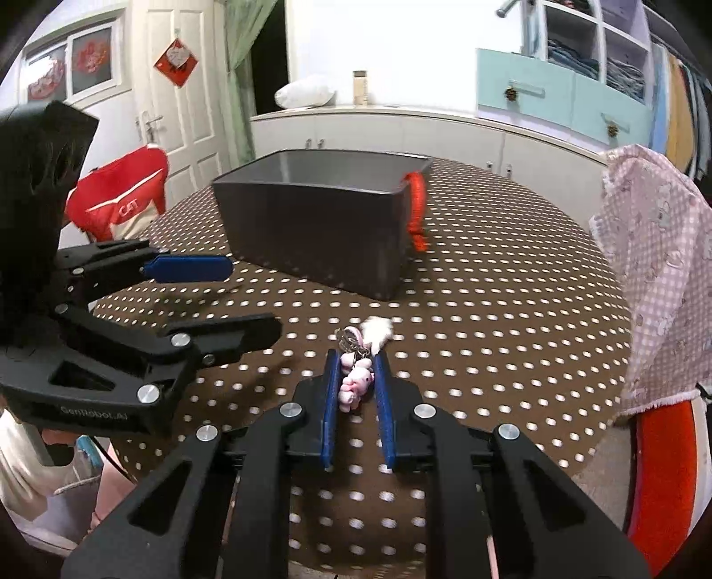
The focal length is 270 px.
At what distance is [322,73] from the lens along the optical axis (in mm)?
1234

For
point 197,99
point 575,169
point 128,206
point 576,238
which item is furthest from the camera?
point 197,99

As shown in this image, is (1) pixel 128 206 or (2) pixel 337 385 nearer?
(2) pixel 337 385

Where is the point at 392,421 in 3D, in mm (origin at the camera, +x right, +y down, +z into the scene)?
(11, 39, 76)

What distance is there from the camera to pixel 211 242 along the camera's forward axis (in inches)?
9.22

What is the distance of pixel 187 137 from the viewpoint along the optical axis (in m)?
1.490

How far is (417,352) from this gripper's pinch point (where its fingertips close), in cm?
3.3

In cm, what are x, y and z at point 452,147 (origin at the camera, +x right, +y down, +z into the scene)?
(34.1, -50.1, 82.7)

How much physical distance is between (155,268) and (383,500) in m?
0.167

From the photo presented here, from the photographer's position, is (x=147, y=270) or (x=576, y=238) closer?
(x=147, y=270)

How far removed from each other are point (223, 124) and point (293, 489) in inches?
98.48

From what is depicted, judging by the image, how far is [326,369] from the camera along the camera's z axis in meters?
0.102

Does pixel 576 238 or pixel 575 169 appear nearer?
pixel 576 238

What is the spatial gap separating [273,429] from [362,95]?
147.7cm

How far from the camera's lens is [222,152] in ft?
6.262

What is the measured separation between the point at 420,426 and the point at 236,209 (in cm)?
17.2

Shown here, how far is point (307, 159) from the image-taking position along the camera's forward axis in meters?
0.216

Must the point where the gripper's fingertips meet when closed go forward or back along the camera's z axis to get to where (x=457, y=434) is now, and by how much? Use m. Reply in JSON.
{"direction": "back", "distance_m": 0.061}

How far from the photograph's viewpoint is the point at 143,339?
73mm

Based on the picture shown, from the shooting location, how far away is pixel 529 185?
2.499 feet

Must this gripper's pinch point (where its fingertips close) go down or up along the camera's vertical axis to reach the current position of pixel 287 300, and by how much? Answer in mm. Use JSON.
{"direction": "up", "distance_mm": 30}

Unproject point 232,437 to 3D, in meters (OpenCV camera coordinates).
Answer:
(-0.037, 0.044, 0.068)

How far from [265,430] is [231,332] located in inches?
1.86

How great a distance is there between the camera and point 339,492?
0.086 m

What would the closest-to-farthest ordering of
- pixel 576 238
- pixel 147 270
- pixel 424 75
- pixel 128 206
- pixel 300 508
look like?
1. pixel 300 508
2. pixel 147 270
3. pixel 576 238
4. pixel 128 206
5. pixel 424 75

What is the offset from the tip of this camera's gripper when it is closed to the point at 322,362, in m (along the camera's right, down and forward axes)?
(-0.018, 0.000, 0.007)

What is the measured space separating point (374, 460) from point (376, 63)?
1.603m
